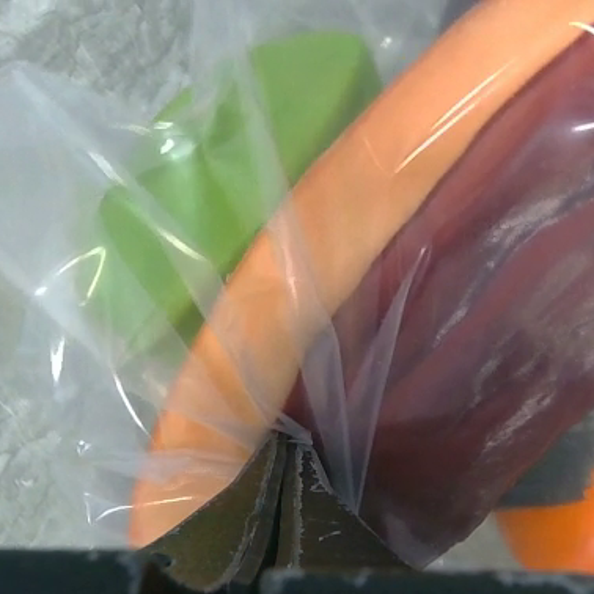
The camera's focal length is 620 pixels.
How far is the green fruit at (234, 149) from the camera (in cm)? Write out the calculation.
Physical size ≈ 11.6 cm
Endpoints: (103, 322), (323, 33)
Size in pixels = sqrt((323 - 103)^2 + (322 - 33)^2) = 363 px
Depth = focal length * physical size / size in pixels = 620 * 11.6 / 363 = 19.8 cm
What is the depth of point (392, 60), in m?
0.19
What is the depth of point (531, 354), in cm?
18.2
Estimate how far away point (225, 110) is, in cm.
19.4
